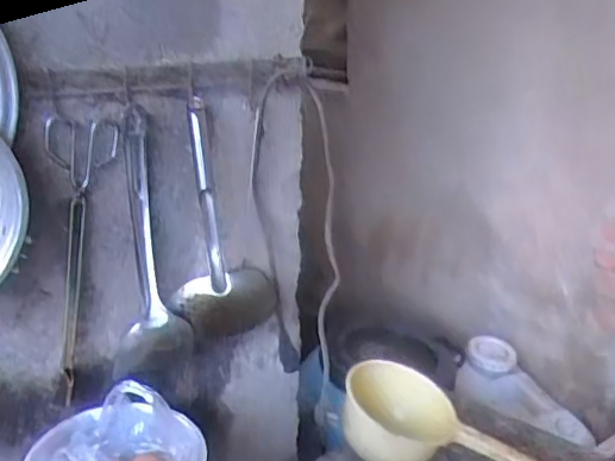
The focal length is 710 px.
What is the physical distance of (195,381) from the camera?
968 mm

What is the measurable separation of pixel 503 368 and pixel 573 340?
0.729ft

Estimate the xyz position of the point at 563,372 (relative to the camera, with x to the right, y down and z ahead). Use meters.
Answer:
(0.636, 0.354, 1.761)

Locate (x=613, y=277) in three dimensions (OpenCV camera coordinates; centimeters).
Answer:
(68.4, 10.5, 158.6)

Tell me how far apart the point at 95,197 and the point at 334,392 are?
0.74m

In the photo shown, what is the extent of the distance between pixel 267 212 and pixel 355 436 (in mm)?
371

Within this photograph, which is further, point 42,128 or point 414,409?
point 414,409

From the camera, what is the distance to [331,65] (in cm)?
237.4

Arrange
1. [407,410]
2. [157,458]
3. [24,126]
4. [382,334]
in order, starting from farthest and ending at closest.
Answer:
[382,334] > [407,410] > [157,458] > [24,126]

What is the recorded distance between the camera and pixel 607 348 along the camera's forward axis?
163.7cm

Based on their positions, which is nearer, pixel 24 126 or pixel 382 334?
pixel 24 126

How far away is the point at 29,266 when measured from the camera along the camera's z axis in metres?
0.79

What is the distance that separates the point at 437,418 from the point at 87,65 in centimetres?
69.3

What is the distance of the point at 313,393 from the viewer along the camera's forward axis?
1.33m

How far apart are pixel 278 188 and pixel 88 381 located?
350 mm

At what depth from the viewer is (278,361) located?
102.7cm

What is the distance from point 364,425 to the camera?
3.348ft

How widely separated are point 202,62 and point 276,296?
32.8 centimetres

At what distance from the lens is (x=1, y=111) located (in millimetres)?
697

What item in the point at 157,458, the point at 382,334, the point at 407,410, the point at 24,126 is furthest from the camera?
the point at 382,334

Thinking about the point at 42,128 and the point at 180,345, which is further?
the point at 180,345

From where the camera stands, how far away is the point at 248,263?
0.95 m

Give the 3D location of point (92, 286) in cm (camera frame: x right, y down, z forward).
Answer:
(-25.6, 6.7, 83.7)
